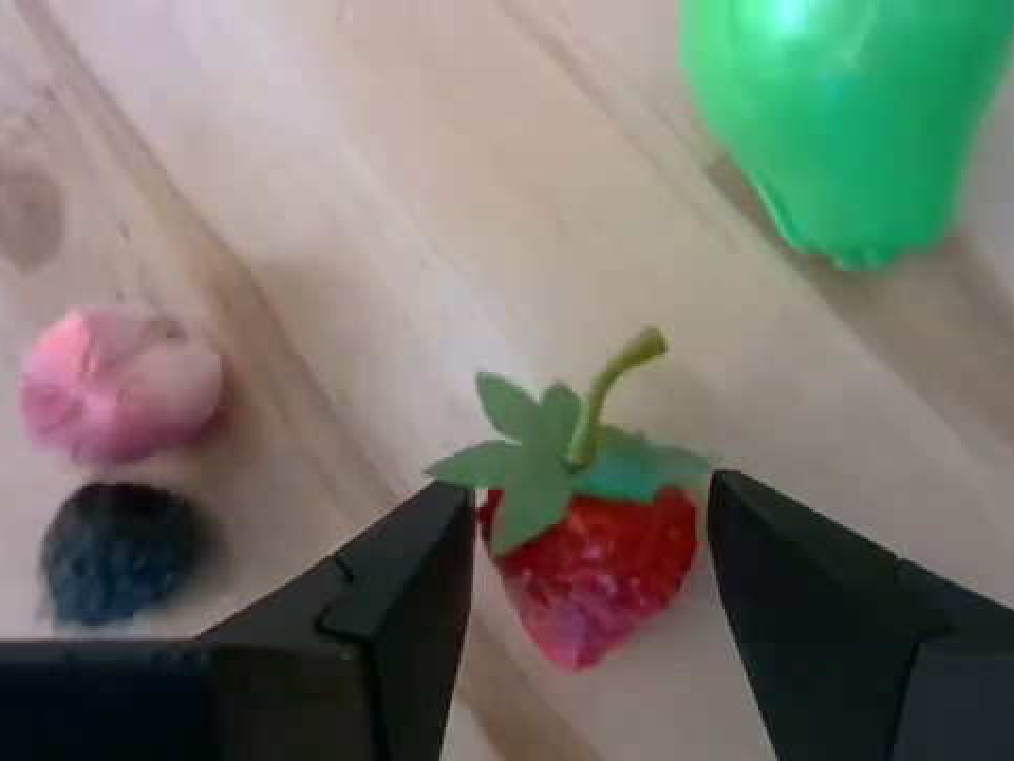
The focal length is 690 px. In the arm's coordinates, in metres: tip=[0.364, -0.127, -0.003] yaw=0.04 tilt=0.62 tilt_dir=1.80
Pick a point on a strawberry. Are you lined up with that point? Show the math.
Strawberry: pixel (588, 516)
Spot straight below the gripper: (607, 505)
Offset right in the picture ~ -0.002 m
Offset up in the picture ~ -0.003 m
Picture right, in the arm's axes = (cos(yaw), sin(yaw)) = (cos(0.04), sin(0.04)) = (0.999, 0.040)
Picture up, in the arm's axes = (-sin(yaw), cos(yaw)) = (-0.040, 0.999)
Move = offset right * picture right + offset up * picture up = -0.002 * (0.999, 0.040) + (-0.003) * (-0.040, 0.999) = (-0.002, -0.003) m
Goal = tip + move = (0.364, -0.127) + (-0.002, -0.003) = (0.362, -0.130) m
Distance to move = sqrt((-0.002)**2 + (-0.003)**2) = 0.004 m
Lined up (within 0.02 m)? 0.004 < 0.02, so yes
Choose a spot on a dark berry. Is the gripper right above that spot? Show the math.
Dark berry: pixel (123, 540)
Spot straight below the gripper: (607, 505)
Offset right in the picture ~ -0.077 m
Offset up in the picture ~ -0.006 m
Picture right, in the arm's axes = (cos(yaw), sin(yaw)) = (cos(0.04), sin(0.04)) = (0.999, 0.040)
Picture up, in the arm's axes = (-sin(yaw), cos(yaw)) = (-0.040, 0.999)
Move = offset right * picture right + offset up * picture up = -0.077 * (0.999, 0.040) + (-0.006) * (-0.040, 0.999) = (-0.077, -0.009) m
Goal = tip + move = (0.364, -0.127) + (-0.077, -0.009) = (0.287, -0.136) m
Distance to move = sqrt((-0.077)**2 + (-0.009)**2) = 0.078 m
Lined up (within 0.02 m)? 0.078 >= 0.02, so no
